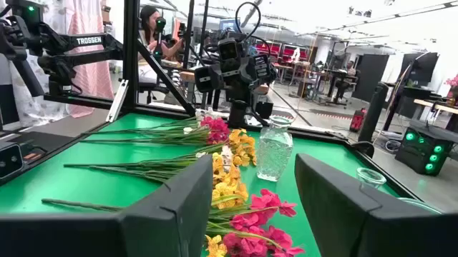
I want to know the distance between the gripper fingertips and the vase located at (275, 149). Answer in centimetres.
35.9 cm
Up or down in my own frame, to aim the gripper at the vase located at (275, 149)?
down
